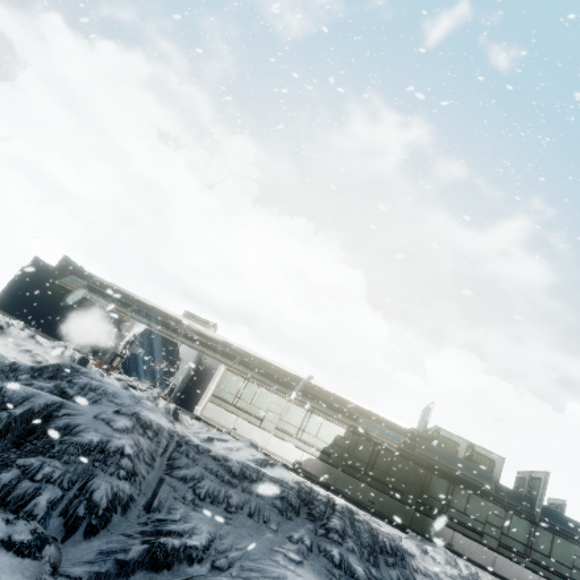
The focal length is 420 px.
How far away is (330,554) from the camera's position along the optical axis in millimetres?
5086

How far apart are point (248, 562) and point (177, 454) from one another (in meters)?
1.98

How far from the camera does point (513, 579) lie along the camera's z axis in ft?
57.4

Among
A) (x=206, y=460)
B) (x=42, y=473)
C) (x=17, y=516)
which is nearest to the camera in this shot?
(x=17, y=516)

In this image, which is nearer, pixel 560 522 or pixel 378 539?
pixel 378 539

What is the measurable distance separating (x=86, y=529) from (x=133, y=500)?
0.66m

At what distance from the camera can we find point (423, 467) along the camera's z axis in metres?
19.5

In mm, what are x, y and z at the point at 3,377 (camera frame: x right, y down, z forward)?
(-4630, 1421, 7195)

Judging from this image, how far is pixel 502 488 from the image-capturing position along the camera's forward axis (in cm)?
1966

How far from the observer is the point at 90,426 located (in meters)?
5.21

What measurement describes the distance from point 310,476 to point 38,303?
17919 millimetres

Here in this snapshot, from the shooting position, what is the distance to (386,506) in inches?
750

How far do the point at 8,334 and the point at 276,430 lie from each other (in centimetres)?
1253

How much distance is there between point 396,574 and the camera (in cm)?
586

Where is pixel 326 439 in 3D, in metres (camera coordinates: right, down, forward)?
(1.80, 7.14, 20.42)

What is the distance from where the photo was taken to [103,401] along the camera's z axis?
6.43 meters

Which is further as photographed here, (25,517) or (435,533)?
(435,533)

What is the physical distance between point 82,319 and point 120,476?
21.8 metres

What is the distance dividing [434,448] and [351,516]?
617 inches

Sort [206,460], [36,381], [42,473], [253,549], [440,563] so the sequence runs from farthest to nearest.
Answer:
[440,563]
[36,381]
[206,460]
[253,549]
[42,473]

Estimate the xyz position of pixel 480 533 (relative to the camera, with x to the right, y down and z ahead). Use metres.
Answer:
(8.25, 10.46, 18.25)

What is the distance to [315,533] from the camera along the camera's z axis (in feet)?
17.7
